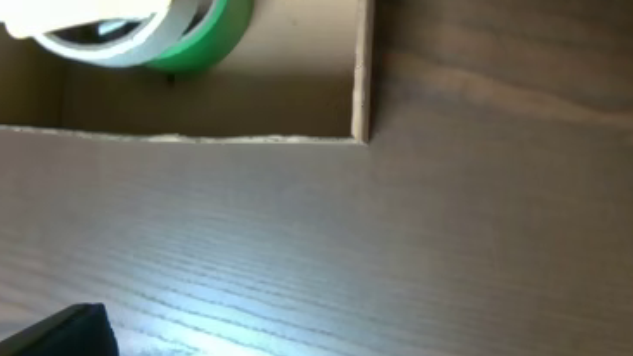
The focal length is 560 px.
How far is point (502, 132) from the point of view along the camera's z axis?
326 millimetres

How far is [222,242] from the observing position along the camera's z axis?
1.146 feet

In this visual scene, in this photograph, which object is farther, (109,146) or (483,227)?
(109,146)

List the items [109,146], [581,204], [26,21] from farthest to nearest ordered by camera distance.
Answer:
[109,146] → [581,204] → [26,21]

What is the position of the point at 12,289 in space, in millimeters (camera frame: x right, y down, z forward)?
(-182, 67, 365)

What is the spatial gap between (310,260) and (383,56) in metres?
0.130

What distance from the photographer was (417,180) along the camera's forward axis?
13.14 inches

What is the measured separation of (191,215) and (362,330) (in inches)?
4.89

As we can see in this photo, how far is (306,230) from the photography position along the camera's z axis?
0.343 metres

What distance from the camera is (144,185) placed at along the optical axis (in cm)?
35.4

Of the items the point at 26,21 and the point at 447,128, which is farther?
the point at 447,128

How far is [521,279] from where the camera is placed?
1.078 ft

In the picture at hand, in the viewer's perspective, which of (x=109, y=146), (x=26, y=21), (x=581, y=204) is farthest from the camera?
(x=109, y=146)

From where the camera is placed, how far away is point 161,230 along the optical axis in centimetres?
35.3

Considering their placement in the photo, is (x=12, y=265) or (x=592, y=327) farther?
(x=12, y=265)

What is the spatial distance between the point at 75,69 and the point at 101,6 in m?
0.111

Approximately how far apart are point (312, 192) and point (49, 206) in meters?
0.161

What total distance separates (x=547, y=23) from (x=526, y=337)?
0.622 ft

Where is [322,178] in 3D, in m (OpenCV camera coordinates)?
(0.005, 0.000, 0.341)

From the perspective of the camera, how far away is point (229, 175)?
0.347m

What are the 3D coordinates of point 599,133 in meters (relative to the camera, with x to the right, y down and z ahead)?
(0.170, -0.026, 0.319)

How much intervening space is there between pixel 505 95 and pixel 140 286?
0.814 feet

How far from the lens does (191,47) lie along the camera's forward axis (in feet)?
0.975
